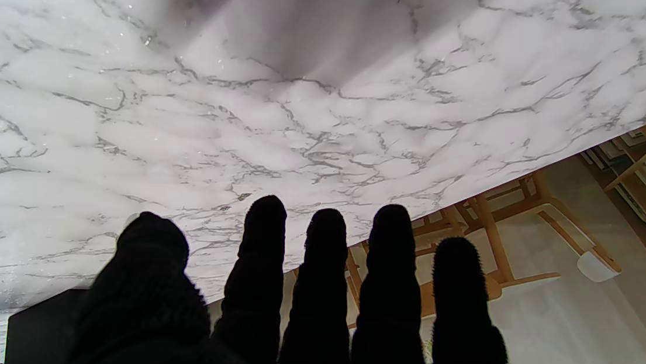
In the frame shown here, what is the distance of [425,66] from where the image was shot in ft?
0.606

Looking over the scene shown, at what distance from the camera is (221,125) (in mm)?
184

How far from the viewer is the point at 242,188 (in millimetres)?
257

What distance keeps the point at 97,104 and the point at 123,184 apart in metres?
0.077

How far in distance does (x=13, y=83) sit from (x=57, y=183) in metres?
0.083

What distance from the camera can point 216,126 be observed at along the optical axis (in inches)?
7.23

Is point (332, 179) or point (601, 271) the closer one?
point (332, 179)

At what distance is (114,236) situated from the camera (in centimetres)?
27.3

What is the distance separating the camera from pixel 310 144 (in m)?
0.225

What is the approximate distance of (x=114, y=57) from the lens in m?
0.130

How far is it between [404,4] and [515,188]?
581 millimetres

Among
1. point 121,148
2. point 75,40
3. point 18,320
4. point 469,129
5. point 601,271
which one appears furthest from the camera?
point 601,271

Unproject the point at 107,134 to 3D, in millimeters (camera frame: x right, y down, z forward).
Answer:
(-114, -25, 166)

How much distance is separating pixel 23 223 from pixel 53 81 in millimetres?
152

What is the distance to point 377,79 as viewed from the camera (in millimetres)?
185

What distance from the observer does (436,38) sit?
16.9 centimetres

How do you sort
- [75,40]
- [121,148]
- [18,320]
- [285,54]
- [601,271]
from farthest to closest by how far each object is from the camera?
[601,271], [18,320], [121,148], [285,54], [75,40]

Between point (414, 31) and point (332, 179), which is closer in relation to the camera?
point (414, 31)

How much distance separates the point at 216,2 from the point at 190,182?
138 mm

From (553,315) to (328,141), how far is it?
1.713 feet

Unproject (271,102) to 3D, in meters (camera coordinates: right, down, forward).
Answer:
(-0.029, -0.043, 0.178)

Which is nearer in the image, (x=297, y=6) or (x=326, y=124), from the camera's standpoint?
(x=297, y=6)

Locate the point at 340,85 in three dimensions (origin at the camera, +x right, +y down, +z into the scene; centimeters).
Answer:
(0.9, -5.3, 18.1)
